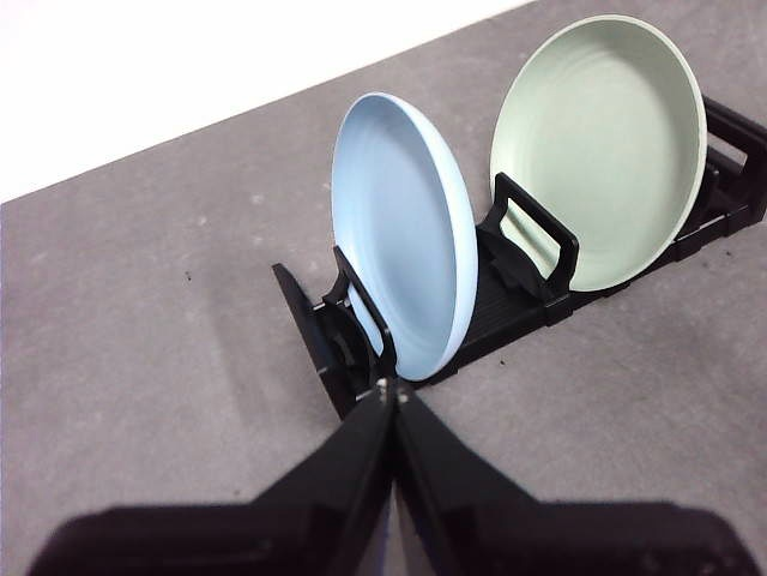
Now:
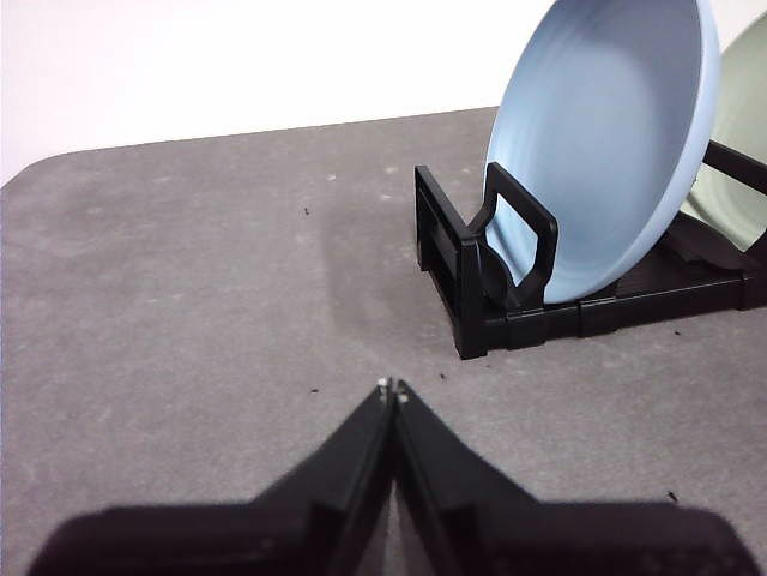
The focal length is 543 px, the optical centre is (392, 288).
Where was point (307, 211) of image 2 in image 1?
[189, 276]
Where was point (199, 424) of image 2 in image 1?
hidden
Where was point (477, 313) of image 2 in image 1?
[347, 402]
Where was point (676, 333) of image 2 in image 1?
[501, 362]
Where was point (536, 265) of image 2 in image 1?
[384, 350]
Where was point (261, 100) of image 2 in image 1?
[106, 130]
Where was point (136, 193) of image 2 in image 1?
[18, 284]
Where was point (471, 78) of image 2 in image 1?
[312, 54]
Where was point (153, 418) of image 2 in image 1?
hidden
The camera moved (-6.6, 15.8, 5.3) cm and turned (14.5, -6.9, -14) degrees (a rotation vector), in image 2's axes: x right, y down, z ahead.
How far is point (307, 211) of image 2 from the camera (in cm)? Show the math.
In image 1: (189, 276)
Lens distortion: small
Corrected for the turn = (189, 276) rotated by (-14.5, 6.9, 14) degrees = (250, 372)
Shift in y = 372 − 211 = 161 px
Pixels from centre = 372 − 288 = 84 px
Depth = (focal length × move down − pixels from centre × move ahead) ÷ shift = (543 × 15.8 − 84 × 5.3) ÷ 161 = (8579.4 − 445.2) ÷ 161 = 8134.2 ÷ 161 = 50.5 cm
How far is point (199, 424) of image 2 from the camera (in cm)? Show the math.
In image 1: hidden, so can't triangulate
Depth by eye ≈ 29.1 cm
